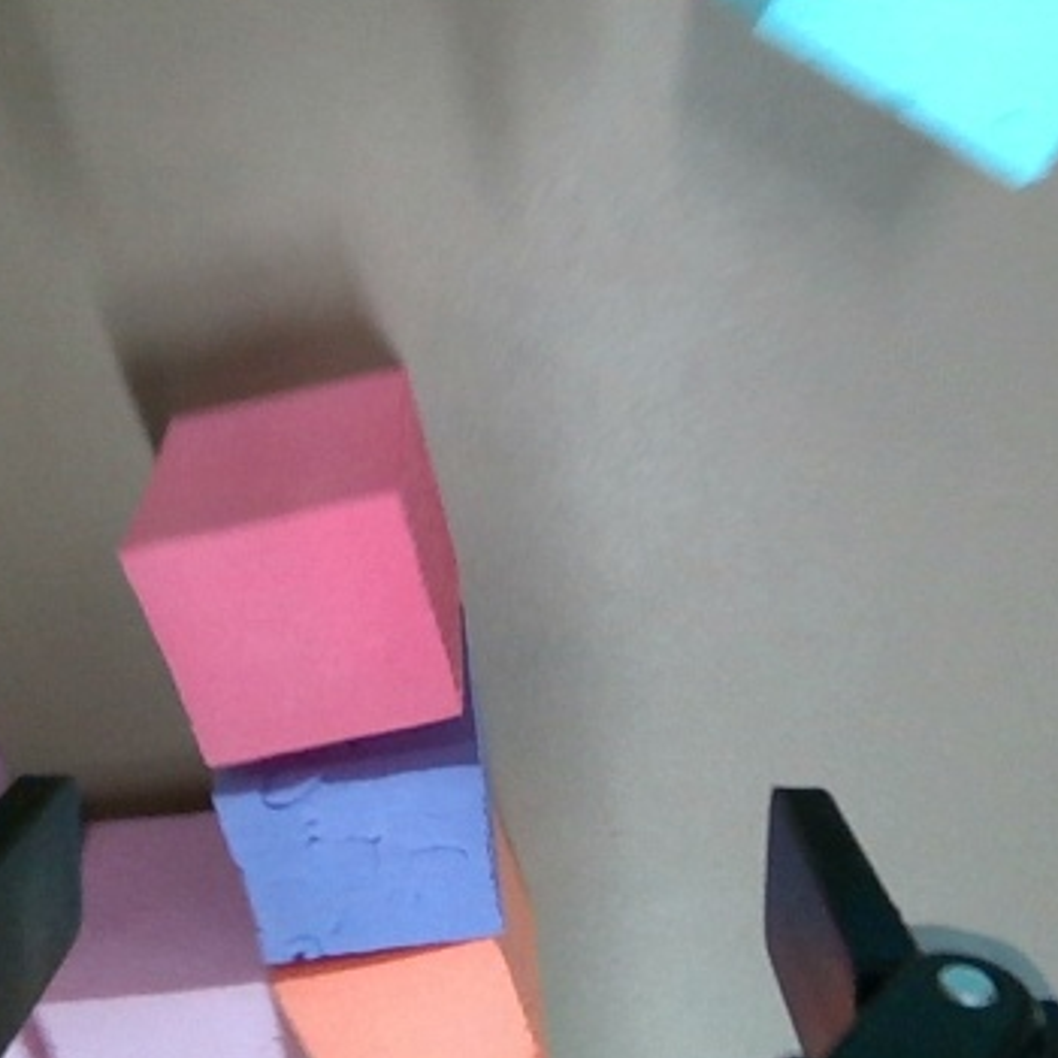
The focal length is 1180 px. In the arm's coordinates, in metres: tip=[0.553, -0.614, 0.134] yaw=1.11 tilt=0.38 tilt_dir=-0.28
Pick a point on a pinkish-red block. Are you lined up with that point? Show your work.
Pinkish-red block: at (291, 557)
Going straight down, the gripper lands at: (418, 531)
Offset right in the picture ≈ -0.025 m
Offset up in the picture ≈ -0.001 m
Picture right, in the arm's axes = (cos(yaw), sin(yaw)) = (cos(1.11), sin(1.11)) = (0.445, 0.896)
Picture up, in the arm's axes = (-sin(yaw), cos(yaw)) = (-0.896, 0.445)
Move = offset right × picture right + offset up × picture up = -0.025 × (0.445, 0.896) + (-0.001) × (-0.896, 0.445) = (-0.010, -0.023) m
Goal = tip + move = (0.553, -0.614) + (-0.010, -0.023) = (0.543, -0.637) m
Length of the move = √((-0.010)² + (-0.023)²) = 0.025 m
Lined up (within 0.02 m)? 0.025 ≥ 0.02, so no
